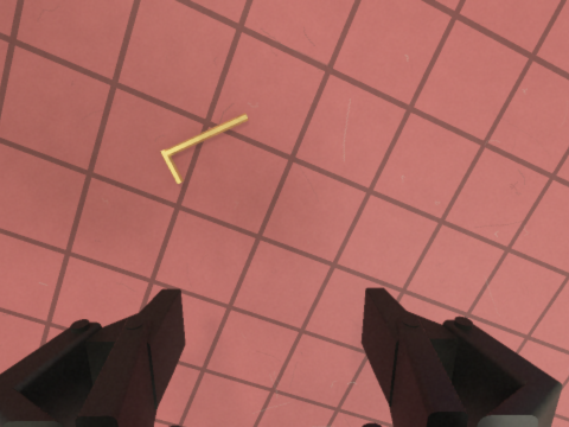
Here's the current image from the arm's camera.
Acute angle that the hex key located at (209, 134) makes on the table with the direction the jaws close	24 deg
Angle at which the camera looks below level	75 deg
